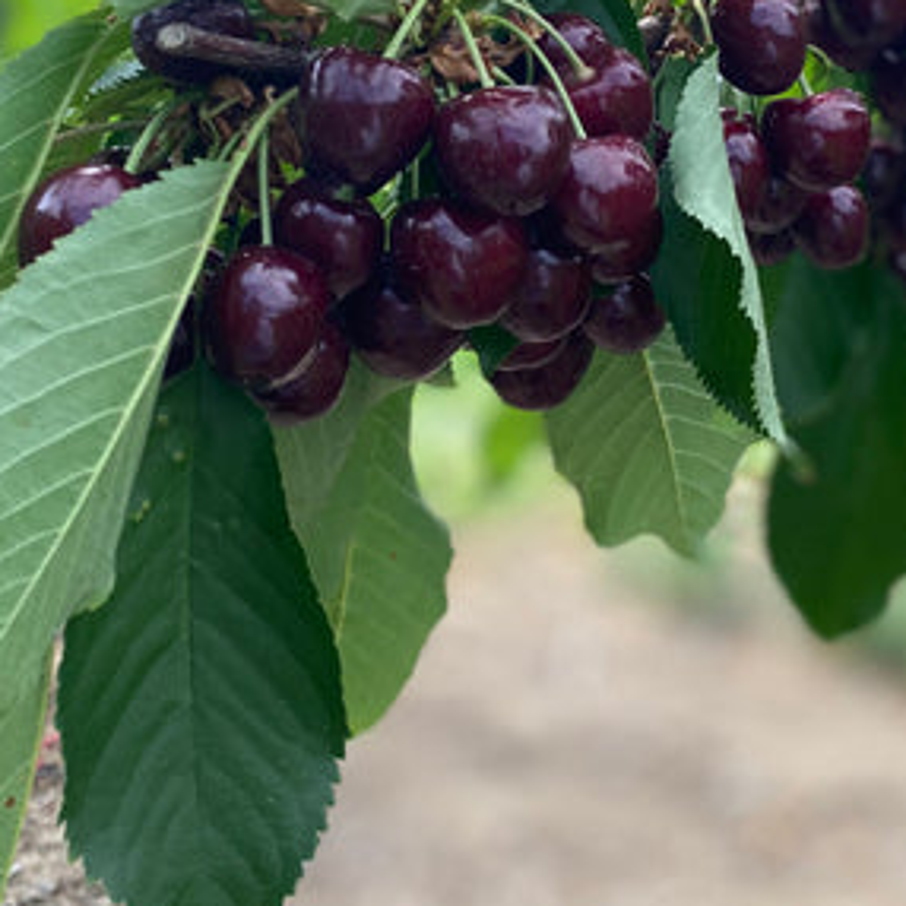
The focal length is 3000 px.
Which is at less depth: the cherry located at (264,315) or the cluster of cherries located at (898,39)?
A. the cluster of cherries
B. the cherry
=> B. the cherry
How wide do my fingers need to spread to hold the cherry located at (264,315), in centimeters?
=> 2.5 centimetres.
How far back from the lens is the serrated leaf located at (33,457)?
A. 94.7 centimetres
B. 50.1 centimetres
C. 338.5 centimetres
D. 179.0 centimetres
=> B. 50.1 centimetres
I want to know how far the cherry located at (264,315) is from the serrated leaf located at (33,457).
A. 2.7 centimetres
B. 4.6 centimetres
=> B. 4.6 centimetres
